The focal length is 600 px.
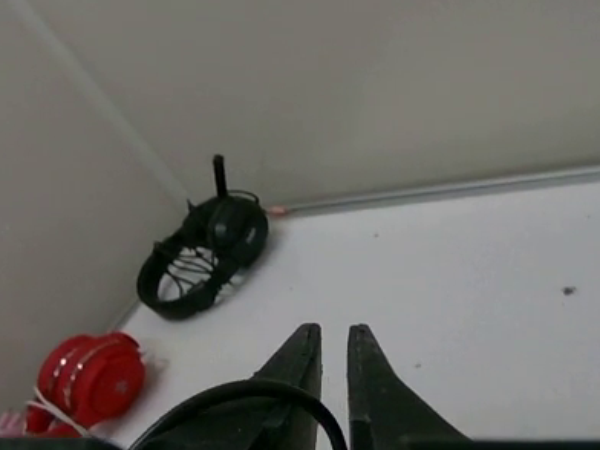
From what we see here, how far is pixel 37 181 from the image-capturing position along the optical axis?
854 mm

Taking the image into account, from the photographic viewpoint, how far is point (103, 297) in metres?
0.900

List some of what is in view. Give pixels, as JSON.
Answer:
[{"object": "cable", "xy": [248, 391]}]

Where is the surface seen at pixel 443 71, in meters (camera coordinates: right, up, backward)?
(0.149, 0.159, -0.623)

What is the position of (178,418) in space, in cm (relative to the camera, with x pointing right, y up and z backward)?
(-1.8, -2.8, -8.8)

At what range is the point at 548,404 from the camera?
403mm

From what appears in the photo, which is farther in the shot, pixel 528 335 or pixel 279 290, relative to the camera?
pixel 279 290

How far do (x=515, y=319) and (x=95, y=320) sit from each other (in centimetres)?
62.3

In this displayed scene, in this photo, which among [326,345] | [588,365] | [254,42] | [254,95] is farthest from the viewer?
[254,95]

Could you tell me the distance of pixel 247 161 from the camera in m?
0.880

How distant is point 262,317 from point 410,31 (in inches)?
13.40

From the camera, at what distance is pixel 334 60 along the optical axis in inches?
26.84

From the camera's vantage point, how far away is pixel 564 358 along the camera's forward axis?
42.5 centimetres

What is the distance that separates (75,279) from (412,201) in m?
0.490

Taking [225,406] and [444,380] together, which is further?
[444,380]

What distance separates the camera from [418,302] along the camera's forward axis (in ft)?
1.826

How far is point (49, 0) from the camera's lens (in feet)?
2.773

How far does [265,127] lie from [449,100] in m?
0.267
